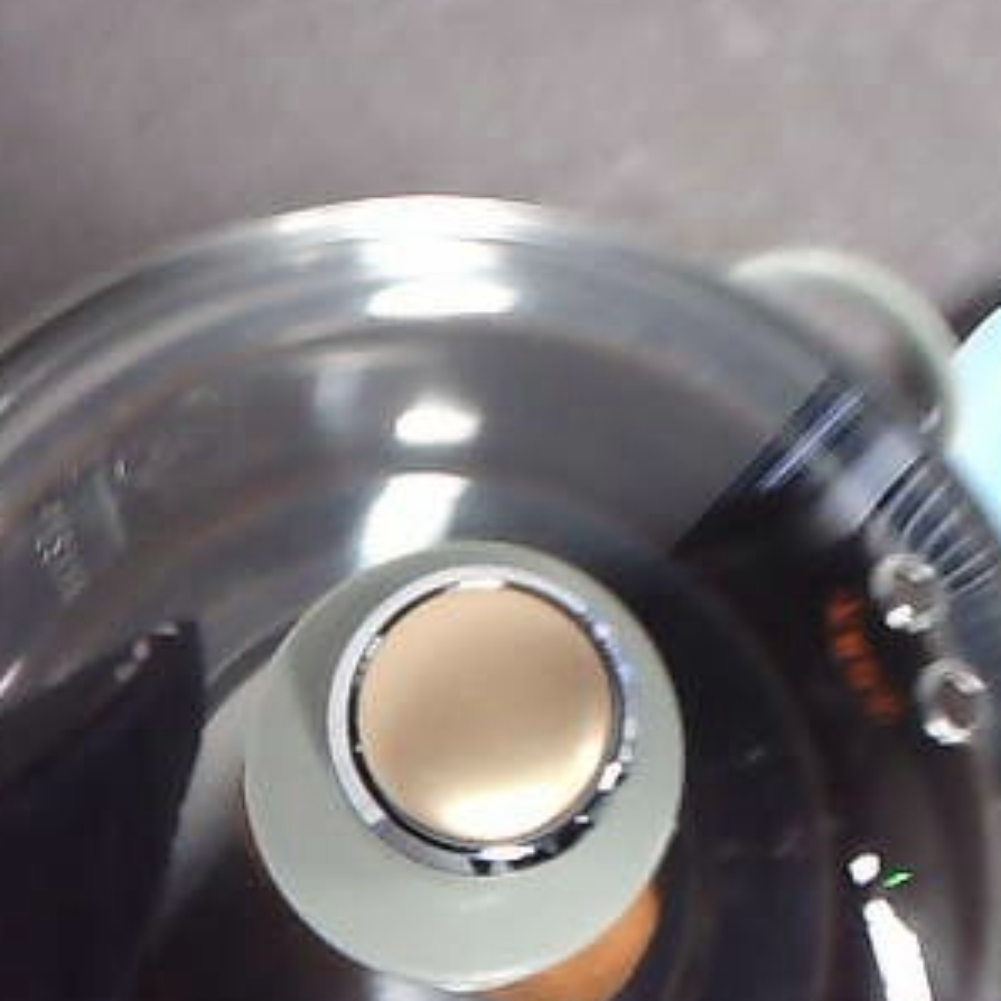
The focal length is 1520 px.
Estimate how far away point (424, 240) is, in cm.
32.3
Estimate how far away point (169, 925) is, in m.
0.333
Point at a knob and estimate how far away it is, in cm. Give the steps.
Position in the image: (492, 723)
Opposite edges: (403, 819), (567, 614)
Apparent size = √((567 - 403)² + (819 - 614)²) = 263 px
Physical size ≈ 3.9 cm
Depth = focal length · physical size / apparent size = 1520 · 3.9 / 263 = 22.5 cm
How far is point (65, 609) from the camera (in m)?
0.303
